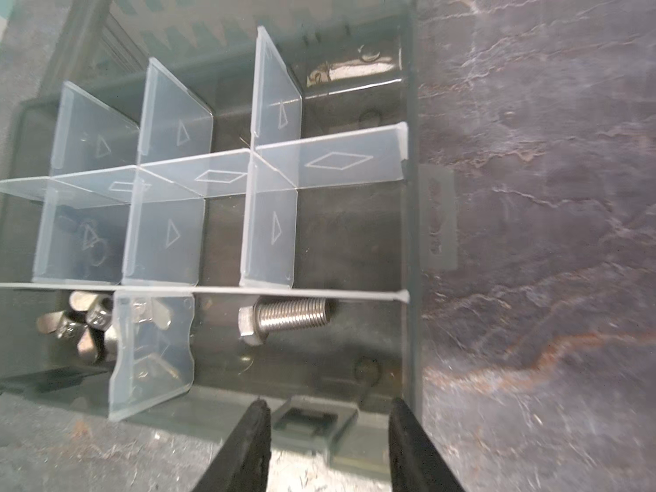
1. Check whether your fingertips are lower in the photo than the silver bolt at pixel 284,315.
yes
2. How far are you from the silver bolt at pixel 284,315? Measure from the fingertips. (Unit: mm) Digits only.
78
